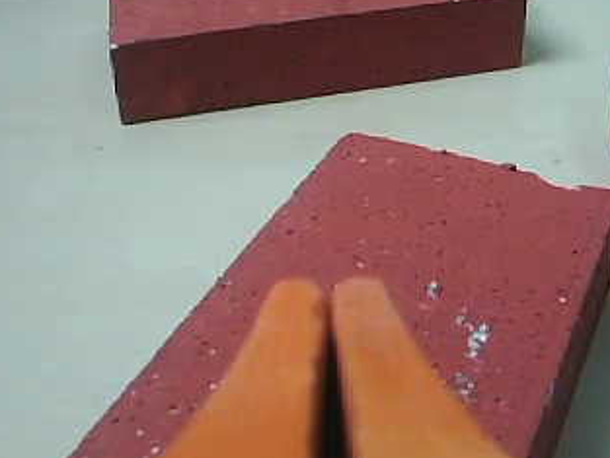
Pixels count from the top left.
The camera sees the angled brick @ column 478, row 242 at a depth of 358 mm.
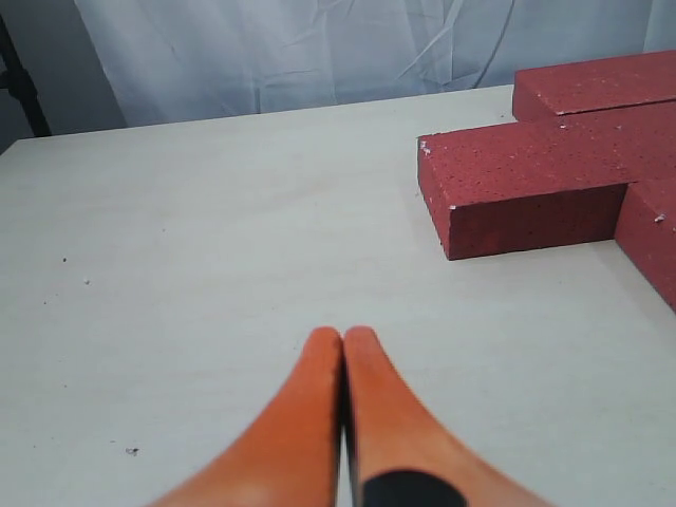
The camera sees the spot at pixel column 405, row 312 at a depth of 368 mm.
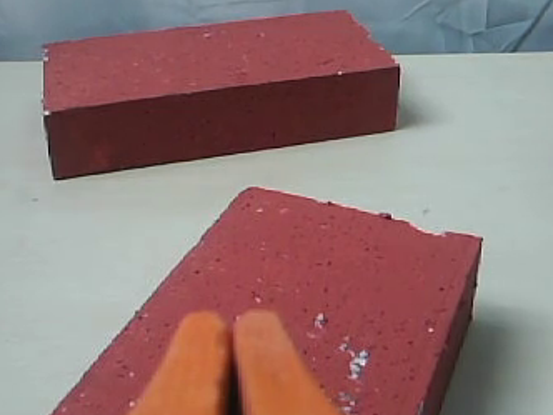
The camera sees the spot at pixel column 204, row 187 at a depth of 521 mm.
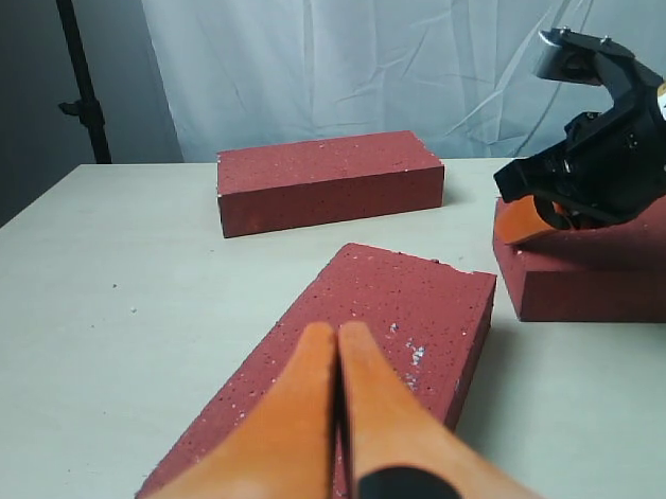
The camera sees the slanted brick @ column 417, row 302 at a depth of 358 mm.
